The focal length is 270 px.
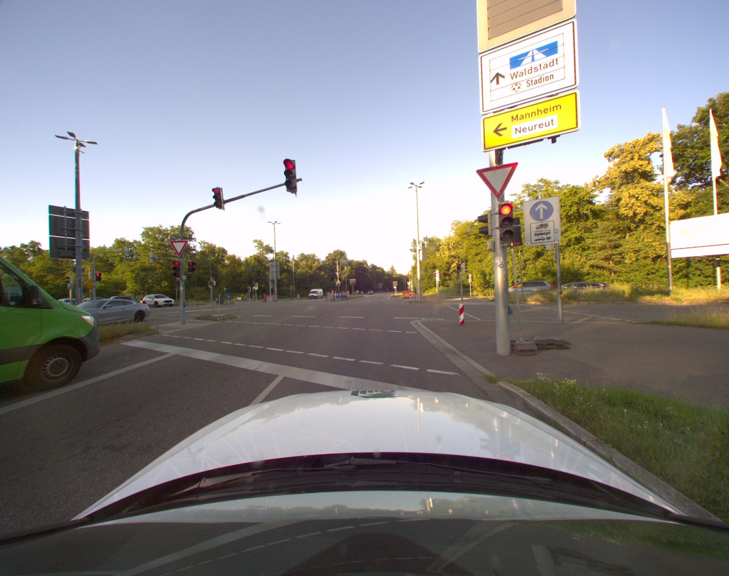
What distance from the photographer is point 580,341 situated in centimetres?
673

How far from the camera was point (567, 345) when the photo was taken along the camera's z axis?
628 centimetres

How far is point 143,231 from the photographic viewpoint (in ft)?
218

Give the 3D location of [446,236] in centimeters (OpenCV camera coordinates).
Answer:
(1849, -1181, 6592)

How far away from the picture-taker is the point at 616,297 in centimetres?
1601

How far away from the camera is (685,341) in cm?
600

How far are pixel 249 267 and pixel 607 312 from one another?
219 ft

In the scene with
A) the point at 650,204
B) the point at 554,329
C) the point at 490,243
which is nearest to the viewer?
the point at 490,243

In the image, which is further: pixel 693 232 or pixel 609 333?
pixel 693 232

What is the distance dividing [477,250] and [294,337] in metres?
48.0

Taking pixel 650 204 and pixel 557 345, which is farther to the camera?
pixel 650 204

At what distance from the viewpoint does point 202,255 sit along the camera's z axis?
73.2 m

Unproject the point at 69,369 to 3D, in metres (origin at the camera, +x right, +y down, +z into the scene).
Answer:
(-5.10, 1.40, 4.64)

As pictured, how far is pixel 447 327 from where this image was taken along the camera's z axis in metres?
9.82

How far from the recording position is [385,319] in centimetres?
1252

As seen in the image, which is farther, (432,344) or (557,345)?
(432,344)

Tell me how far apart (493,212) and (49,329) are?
27.1 feet

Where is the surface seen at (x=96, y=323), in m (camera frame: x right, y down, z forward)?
(-5.15, 0.70, 5.14)

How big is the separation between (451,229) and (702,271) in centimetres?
4414

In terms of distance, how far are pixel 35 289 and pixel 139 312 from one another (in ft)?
46.6

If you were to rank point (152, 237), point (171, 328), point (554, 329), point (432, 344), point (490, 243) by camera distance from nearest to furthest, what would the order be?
point (490, 243) < point (432, 344) < point (554, 329) < point (171, 328) < point (152, 237)

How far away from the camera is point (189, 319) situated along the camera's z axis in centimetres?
1573

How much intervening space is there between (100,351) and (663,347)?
1126 cm
